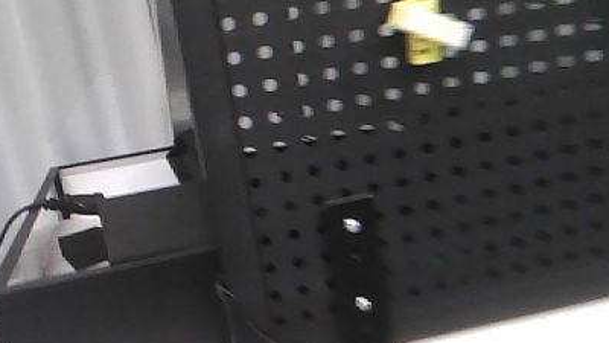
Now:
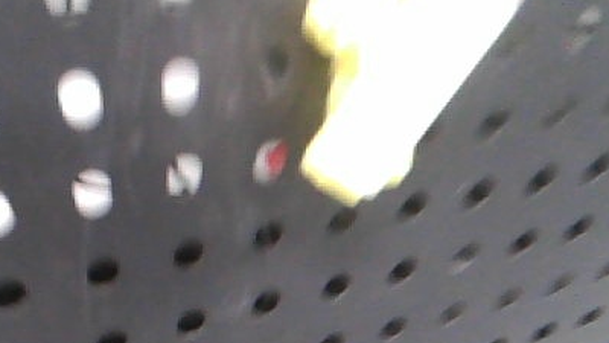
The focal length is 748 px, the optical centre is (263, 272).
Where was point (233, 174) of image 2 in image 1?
[389, 55]
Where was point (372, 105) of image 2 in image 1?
[434, 16]
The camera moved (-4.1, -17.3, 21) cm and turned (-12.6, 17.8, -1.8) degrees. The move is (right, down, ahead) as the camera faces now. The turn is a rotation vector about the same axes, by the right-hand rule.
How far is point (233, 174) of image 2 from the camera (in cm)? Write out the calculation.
In image 1: (389, 55)
Lens distortion: small
With the camera's turn undone = (389, 55) rotated by (12.6, -17.8, 1.8) degrees = (165, -137)
Parallax in y = -137 − 174 = -311 px
Pixels from centre = -137 − 272 = -409 px
Depth = (focal length × move down − pixels from centre × move ahead) / parallax = (748 × (-17.3) − (-409) × 21) / (-311) = (-12940.4 − (-8589)) / (-311) = -4351.4 / (-311) = 14.0 cm
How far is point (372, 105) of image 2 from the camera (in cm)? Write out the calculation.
In image 1: (434, 16)
Lens distortion: small
With the camera's turn undone = (434, 16) rotated by (12.6, -17.8, 1.8) degrees = (214, -175)
Parallax in y = -175 − 105 = -280 px
Pixels from centre = -175 − 272 = -447 px
Depth = (focal length × move down − pixels from centre × move ahead) / parallax = (748 × (-17.3) − (-447) × 21) / (-280) = (-12940.4 − (-9387)) / (-280) = -3553.4 / (-280) = 12.7 cm
